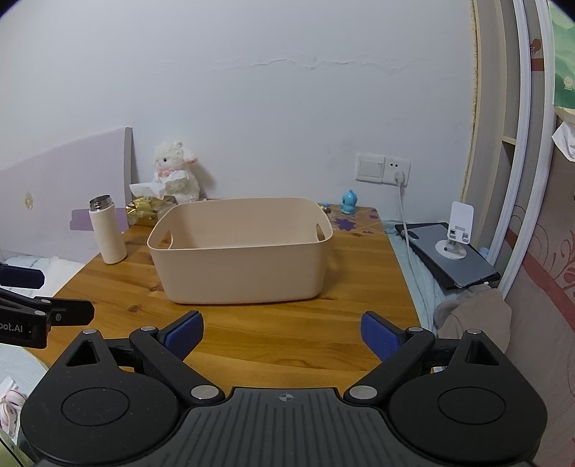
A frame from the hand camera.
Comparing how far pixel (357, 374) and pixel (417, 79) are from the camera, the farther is pixel (417, 79).
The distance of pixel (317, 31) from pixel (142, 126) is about 65.7 centimeters.
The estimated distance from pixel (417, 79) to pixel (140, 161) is 97.2 centimeters.
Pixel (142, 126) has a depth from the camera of 77.6 centimeters.
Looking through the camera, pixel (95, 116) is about 75.8 centimeters away.
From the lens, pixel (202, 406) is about 5.4 centimeters away.
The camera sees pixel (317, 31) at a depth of 58.2 centimeters.
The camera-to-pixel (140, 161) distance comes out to 84.5 centimeters.
